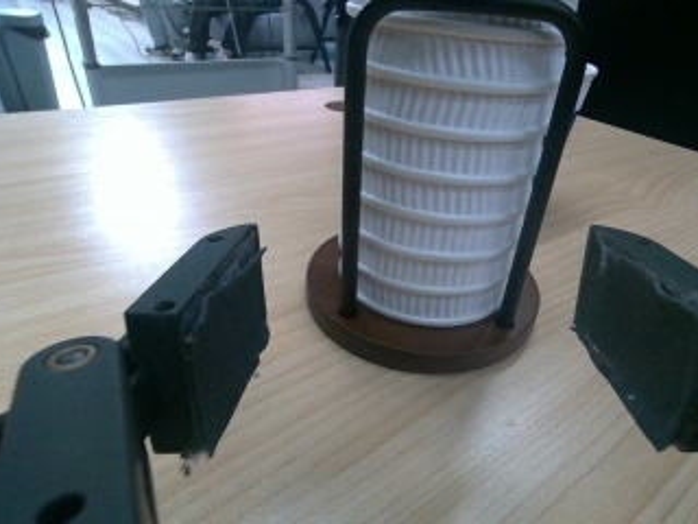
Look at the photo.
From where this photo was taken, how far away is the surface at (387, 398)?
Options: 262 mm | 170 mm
170 mm
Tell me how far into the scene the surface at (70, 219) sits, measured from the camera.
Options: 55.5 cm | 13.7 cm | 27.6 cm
27.6 cm
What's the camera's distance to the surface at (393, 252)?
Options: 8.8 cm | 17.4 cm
17.4 cm
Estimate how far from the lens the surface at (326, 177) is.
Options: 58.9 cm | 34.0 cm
34.0 cm
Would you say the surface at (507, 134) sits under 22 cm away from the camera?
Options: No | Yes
Yes
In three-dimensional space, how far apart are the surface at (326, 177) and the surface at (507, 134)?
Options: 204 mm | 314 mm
204 mm
